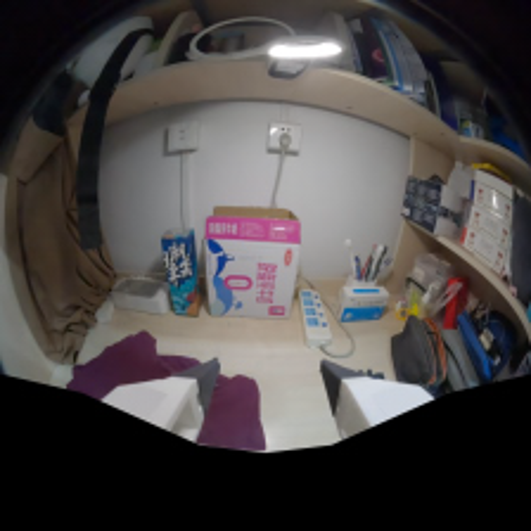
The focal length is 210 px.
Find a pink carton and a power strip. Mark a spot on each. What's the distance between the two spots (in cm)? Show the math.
Pink carton: at (252, 264), depth ≈ 49.0 cm
Power strip: at (316, 318), depth ≈ 52.7 cm
Difference across the image ≈ 22.0 cm
Depth difference = 52.7 − 49.0 = 3.7 cm
Distance = √(difference across the image² + depth difference²) = √(22.0² + 3.7²) = 22.3 cm
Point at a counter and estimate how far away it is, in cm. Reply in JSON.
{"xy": [285, 344], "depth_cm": 48.3}
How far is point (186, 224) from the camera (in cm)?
61.8
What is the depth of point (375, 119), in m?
0.445
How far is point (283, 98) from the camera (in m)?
0.433
